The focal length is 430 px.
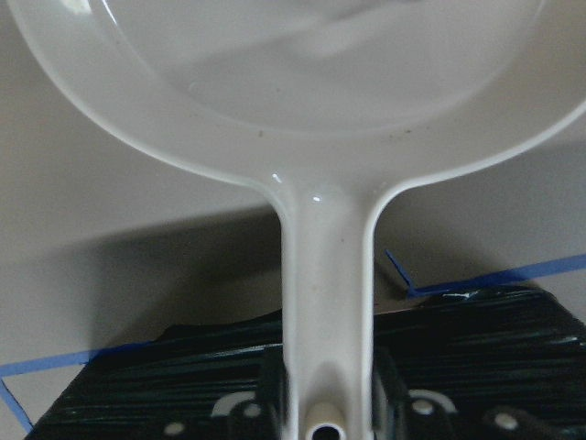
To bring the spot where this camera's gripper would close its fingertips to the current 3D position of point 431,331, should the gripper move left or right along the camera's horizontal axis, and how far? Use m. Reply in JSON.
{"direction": "right", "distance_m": 0.061}

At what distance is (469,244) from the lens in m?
0.24

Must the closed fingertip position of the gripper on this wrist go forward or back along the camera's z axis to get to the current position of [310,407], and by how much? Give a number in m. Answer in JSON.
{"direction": "back", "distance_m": 0.019}

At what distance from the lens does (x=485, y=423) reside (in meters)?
0.11

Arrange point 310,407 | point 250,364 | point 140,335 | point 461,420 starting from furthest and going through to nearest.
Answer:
point 140,335
point 250,364
point 310,407
point 461,420

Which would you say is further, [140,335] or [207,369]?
[140,335]

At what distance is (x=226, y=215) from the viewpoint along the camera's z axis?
0.788ft

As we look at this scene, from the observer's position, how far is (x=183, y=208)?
23.9 centimetres

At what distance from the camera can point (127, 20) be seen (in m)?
0.17

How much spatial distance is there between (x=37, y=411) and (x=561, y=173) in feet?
1.23

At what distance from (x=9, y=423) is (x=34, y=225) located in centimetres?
17.3

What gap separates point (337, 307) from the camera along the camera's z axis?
0.462ft

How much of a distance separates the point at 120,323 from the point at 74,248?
5.7cm

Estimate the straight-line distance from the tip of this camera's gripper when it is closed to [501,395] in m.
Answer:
0.08

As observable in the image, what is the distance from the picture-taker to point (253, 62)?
0.19 meters

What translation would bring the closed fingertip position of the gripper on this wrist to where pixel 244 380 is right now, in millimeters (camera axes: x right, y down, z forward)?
(-39, 26, 63)

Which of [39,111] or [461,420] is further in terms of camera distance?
[39,111]

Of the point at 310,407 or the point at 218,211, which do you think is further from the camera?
the point at 218,211

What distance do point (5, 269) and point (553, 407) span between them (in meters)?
0.30

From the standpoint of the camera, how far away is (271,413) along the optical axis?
0.11 meters

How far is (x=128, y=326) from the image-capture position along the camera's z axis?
27.4 centimetres

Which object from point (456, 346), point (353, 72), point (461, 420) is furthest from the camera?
point (456, 346)

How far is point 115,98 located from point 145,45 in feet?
0.11

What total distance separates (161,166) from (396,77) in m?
0.13

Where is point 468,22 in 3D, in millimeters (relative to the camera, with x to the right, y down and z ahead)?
(74, -84, 179)

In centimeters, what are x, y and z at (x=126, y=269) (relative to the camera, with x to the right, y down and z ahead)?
(-10.1, 2.9, 25.7)

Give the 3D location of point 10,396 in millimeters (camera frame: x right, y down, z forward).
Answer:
(-203, 125, 302)
